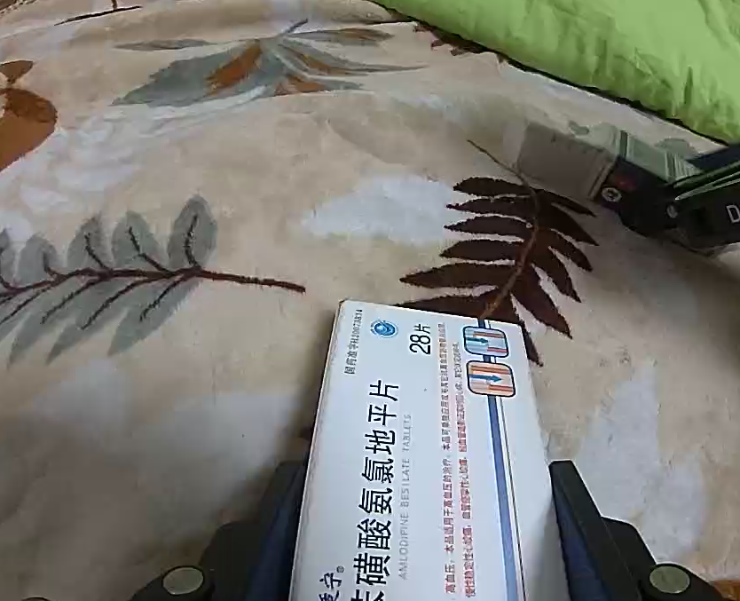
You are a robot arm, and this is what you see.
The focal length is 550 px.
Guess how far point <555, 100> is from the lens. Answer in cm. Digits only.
32
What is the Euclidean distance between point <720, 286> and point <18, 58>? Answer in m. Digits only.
0.40
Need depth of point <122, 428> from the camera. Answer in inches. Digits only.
5
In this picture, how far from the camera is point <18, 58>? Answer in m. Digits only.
0.25
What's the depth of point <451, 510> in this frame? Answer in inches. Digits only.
4
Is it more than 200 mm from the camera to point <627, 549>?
no
